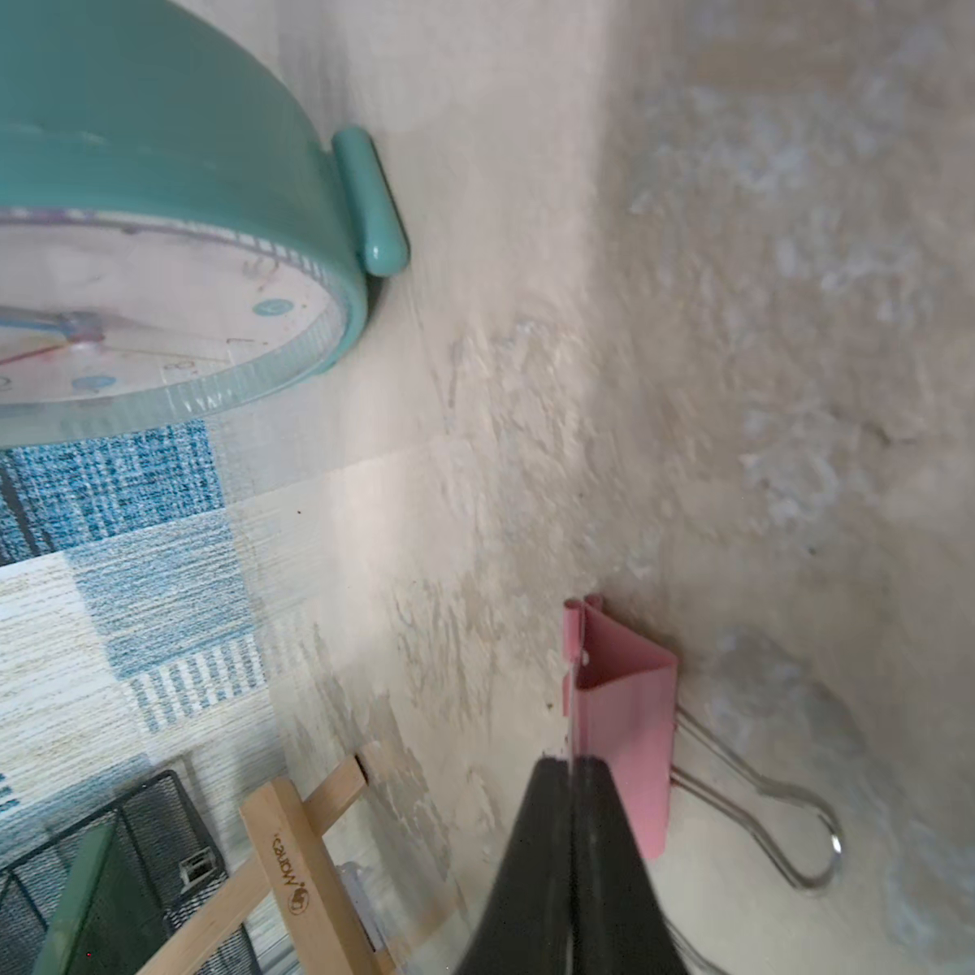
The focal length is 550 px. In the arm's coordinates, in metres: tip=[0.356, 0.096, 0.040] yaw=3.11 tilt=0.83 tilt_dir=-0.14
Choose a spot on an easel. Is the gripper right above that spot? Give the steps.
Easel: pixel (290, 868)
Going straight down, the gripper lands at: (649, 732)
Error right in the picture ≈ -0.185 m
Error up in the picture ≈ -0.191 m
Picture right, in the arm's axes = (cos(yaw), sin(yaw)) = (cos(3.11), sin(3.11)) = (-1.000, 0.032)
Picture up, in the arm's axes = (-sin(yaw), cos(yaw)) = (-0.032, -1.000)
Move = error right * picture right + error up * picture up = -0.185 * (-1.000, 0.032) + (-0.191) * (-0.032, -1.000) = (0.191, 0.185) m
New position = tip + move = (0.356, 0.096) + (0.191, 0.185) = (0.547, 0.281) m
Distance to move = sqrt(0.191^2 + 0.185^2) = 0.266 m
Lined up (within 0.02 m)? 0.266 >= 0.02, so no
